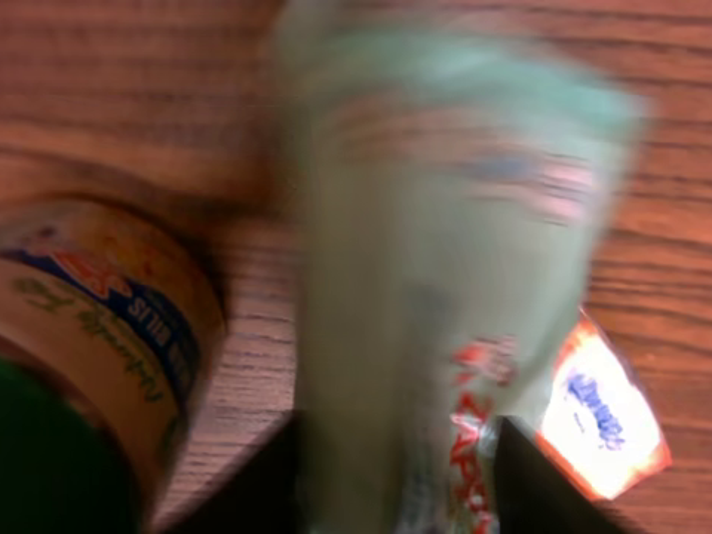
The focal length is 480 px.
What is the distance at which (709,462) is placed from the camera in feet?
0.505

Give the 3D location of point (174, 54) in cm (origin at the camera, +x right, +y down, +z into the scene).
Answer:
(-4.0, -4.7, 11.1)

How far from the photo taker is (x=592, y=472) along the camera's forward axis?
0.117 m

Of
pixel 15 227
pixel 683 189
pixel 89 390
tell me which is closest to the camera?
pixel 89 390

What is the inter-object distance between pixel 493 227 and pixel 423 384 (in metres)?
0.043

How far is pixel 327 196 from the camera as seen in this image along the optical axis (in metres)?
0.121

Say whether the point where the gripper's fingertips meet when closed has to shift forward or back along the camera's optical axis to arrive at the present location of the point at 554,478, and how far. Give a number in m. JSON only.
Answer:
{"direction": "back", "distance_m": 0.030}

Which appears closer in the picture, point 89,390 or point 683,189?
point 89,390

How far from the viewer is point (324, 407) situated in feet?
0.399

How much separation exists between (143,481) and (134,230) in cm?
5.8

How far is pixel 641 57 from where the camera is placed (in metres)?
0.109

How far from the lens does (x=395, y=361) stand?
0.392 ft

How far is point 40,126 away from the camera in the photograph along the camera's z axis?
116 millimetres

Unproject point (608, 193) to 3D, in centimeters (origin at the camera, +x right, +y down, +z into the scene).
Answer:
(6.7, -1.9, 12.1)

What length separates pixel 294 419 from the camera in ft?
0.291

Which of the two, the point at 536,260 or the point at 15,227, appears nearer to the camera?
the point at 15,227

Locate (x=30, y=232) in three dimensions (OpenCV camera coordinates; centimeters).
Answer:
(-6.1, -0.7, 9.6)

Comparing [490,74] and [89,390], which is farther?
[490,74]

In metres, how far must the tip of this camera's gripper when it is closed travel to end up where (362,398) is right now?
0.023

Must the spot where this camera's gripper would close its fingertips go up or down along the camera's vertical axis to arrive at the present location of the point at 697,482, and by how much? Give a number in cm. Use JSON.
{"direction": "down", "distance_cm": 4.2}

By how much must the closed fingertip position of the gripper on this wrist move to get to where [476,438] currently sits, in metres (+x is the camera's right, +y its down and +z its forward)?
(0.019, 0.005, 0.012)

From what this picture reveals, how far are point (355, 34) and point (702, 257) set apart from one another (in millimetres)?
112

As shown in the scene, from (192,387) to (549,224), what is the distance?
9.3 centimetres

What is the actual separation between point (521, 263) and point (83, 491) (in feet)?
0.334

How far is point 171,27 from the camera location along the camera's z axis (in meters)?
0.109

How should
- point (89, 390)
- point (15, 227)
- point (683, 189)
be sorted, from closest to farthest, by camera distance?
point (89, 390) → point (15, 227) → point (683, 189)

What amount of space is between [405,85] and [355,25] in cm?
1.7
